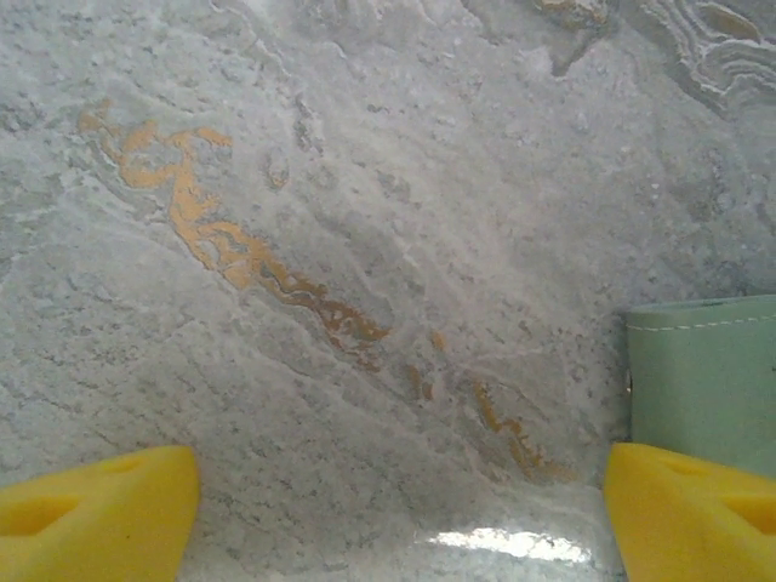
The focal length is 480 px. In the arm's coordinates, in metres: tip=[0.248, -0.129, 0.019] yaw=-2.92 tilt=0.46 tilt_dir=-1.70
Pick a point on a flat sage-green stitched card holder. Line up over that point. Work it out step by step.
Flat sage-green stitched card holder: pixel (709, 377)
Spot straight below the gripper: (394, 457)
Error right in the picture ≈ 0.059 m
Error up in the picture ≈ 0.018 m
Picture right, in the arm's axes = (cos(yaw), sin(yaw)) = (cos(-2.92), sin(-2.92)) = (-0.976, -0.220)
Picture up, in the arm's axes = (-sin(yaw), cos(yaw)) = (0.220, -0.976)
Move = error right × picture right + error up × picture up = 0.059 × (-0.976, -0.220) + 0.018 × (0.220, -0.976) = (-0.054, -0.031) m
Goal = tip + move = (0.248, -0.129) + (-0.054, -0.031) = (0.194, -0.160) m
Distance to move = √((-0.054)² + (-0.031)²) = 0.062 m
Lined up to begin with (within 0.02 m)? 0.062 ≥ 0.02, so no
